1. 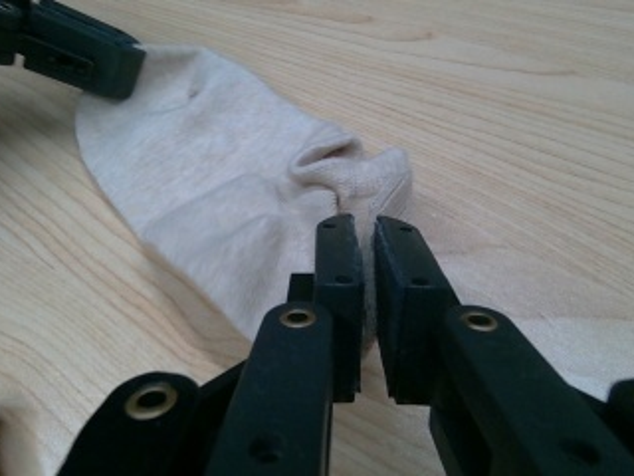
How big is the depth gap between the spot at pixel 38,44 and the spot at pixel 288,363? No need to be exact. 106 millimetres
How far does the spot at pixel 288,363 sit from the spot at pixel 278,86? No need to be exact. 158 millimetres
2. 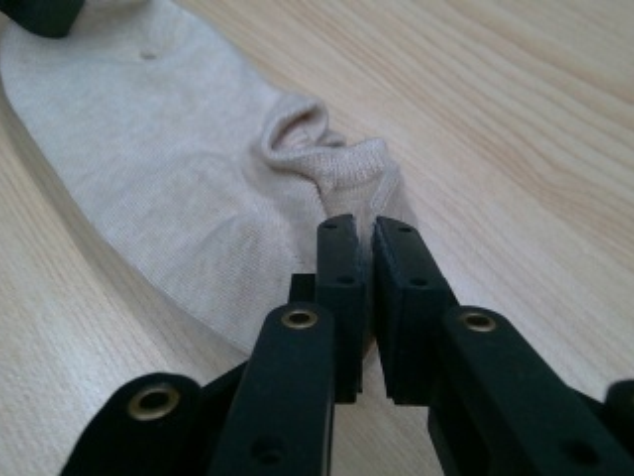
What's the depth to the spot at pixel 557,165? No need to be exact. 158 millimetres
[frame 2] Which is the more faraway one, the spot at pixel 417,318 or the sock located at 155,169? The sock located at 155,169
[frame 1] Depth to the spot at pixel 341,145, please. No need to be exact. 154 millimetres
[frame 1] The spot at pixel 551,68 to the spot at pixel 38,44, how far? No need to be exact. 208 millimetres
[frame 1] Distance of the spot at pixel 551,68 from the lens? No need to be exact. 180 millimetres
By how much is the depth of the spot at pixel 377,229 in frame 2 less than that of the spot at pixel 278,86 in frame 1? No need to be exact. 94 millimetres
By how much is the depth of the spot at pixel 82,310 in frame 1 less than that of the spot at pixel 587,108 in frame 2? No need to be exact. 32 millimetres
